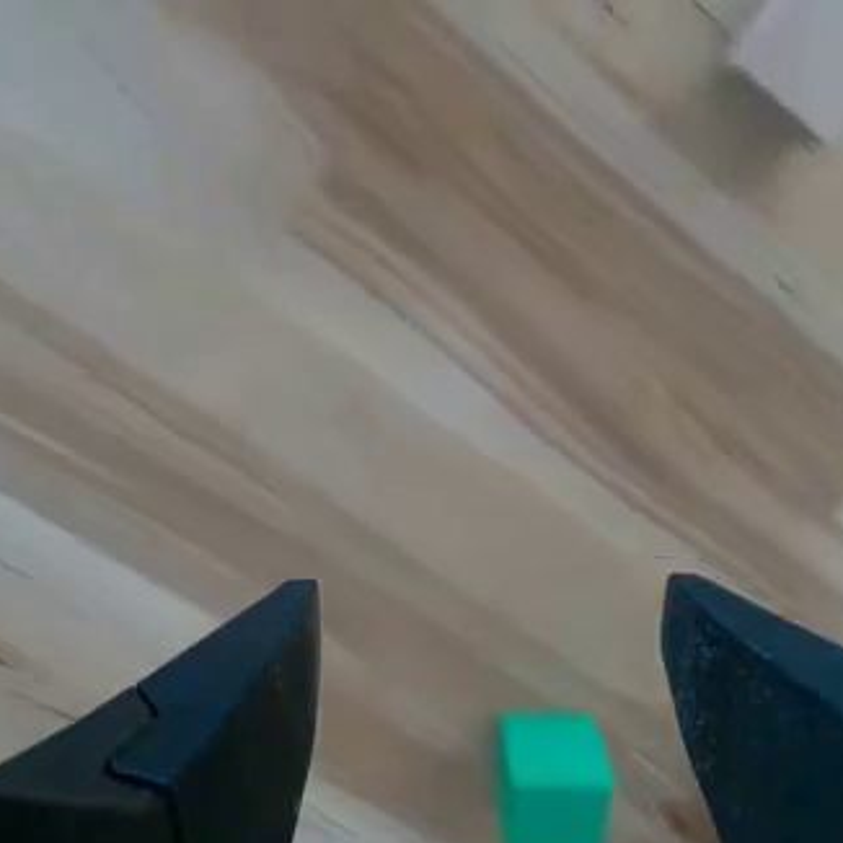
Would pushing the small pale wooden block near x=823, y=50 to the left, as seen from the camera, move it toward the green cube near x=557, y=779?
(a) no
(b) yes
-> b
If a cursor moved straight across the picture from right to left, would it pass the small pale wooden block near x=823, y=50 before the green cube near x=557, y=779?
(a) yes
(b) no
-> a
